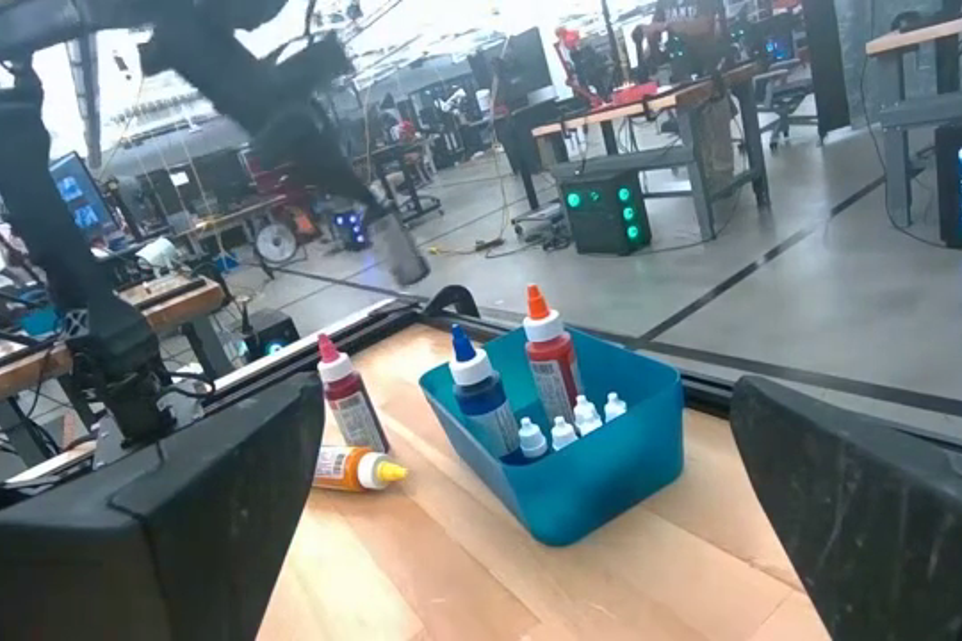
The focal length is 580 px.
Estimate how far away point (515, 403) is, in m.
0.492
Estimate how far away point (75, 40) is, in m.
0.500
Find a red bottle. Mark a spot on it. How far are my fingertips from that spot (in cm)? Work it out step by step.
Where the fingertips would meet: pixel (530, 421), depth ≈ 10.9 cm
Red bottle: pixel (551, 353), depth ≈ 38.5 cm
Ahead = object depth − fingertip depth = 38.5 − 10.9 = 27.6 cm
Right of the fingertips ≈ 4.1 cm
Down from the fingertips ≈ 0.2 cm
Straight-line distance = √(ahead² + right² + down²) = √(27.6² + 4.1² + 0.2²) = 27.9 cm
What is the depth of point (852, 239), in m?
2.518
